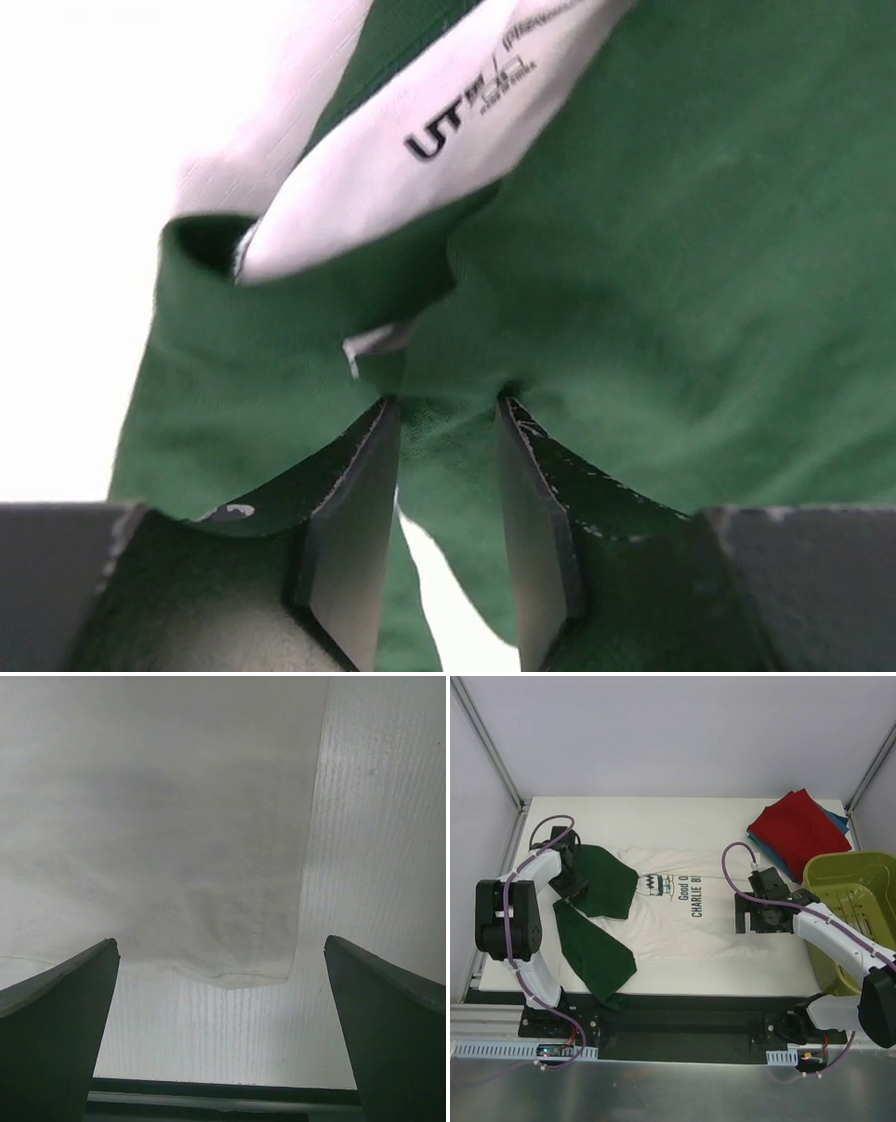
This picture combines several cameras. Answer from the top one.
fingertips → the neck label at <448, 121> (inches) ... 2.9
